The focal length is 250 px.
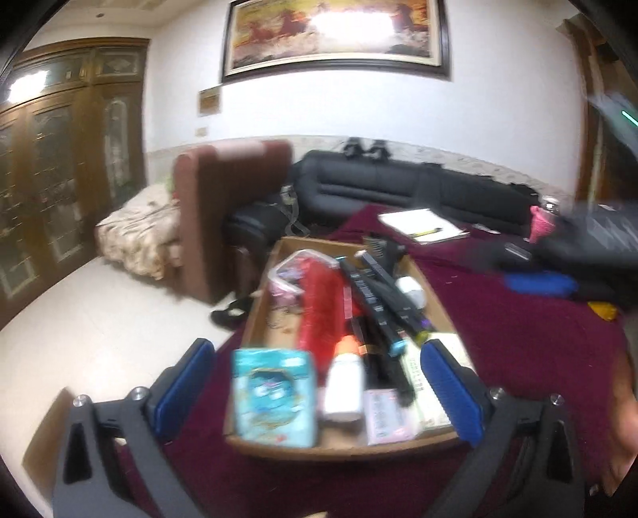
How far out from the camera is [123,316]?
1.260 metres

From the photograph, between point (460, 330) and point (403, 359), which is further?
point (460, 330)

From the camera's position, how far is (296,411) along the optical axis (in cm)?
14.1

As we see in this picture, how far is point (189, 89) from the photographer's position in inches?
68.94

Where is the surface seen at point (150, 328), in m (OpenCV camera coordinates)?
(-1.025, 0.371, 1.212)

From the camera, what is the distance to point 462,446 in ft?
0.468

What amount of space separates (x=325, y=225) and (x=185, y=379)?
4.942 feet

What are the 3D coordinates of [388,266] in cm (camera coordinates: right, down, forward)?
(8.9, -0.2, 30.5)

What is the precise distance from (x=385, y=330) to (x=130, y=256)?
1.952 meters

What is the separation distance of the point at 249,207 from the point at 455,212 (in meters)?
1.255

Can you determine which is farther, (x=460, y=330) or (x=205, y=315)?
(x=205, y=315)

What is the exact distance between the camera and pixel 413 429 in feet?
0.429

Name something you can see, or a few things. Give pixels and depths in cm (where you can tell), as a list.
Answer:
- red packet (321, 315): 21.6 cm
- maroon tablecloth (518, 339): 25.2 cm
- black sofa (399, 191): 141.7 cm
- cardboard box (343, 448)
- yellow pen (425, 232): 55.0 cm
- teal tissue pack (272, 396): 14.4 cm

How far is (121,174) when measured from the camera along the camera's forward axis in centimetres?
201.7

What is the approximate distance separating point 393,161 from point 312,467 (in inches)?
65.32

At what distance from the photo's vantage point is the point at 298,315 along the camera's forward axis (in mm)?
275

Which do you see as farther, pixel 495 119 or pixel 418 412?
pixel 495 119

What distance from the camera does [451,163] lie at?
142.9cm
